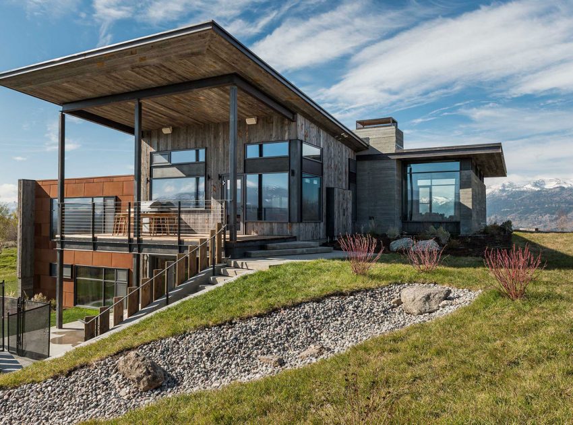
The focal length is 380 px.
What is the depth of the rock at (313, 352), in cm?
476.6
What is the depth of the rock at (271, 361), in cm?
474.2
